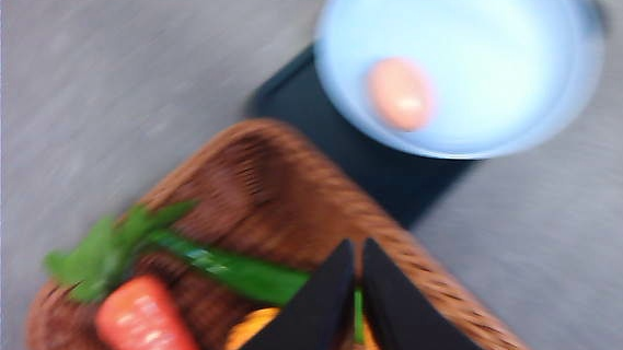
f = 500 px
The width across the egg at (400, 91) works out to 4.6 cm.
